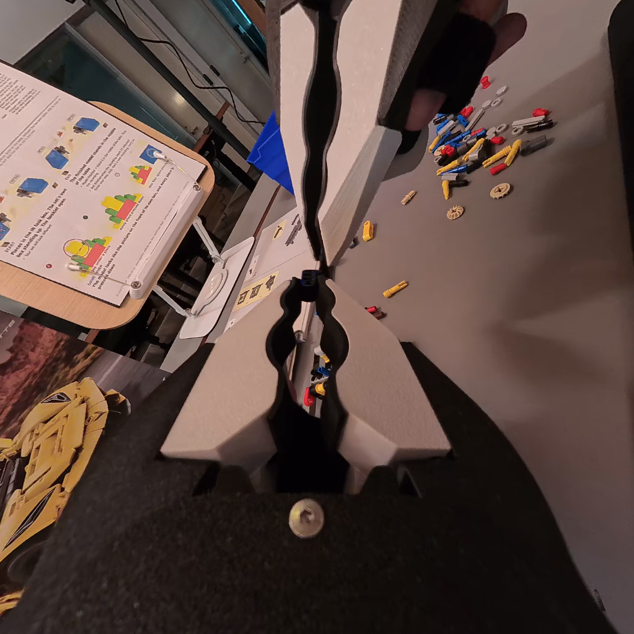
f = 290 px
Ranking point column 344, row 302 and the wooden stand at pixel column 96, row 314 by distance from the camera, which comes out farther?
The wooden stand at pixel column 96, row 314, I'd say.

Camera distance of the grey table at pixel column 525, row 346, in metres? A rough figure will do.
Depth: 0.16 metres.

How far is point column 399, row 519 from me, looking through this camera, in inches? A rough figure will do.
Its depth is about 2 inches.

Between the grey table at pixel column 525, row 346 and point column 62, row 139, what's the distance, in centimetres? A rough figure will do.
About 64 centimetres apart.

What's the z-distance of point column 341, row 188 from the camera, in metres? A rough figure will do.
Depth: 0.12 metres.

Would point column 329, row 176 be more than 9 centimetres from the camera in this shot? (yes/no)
Yes

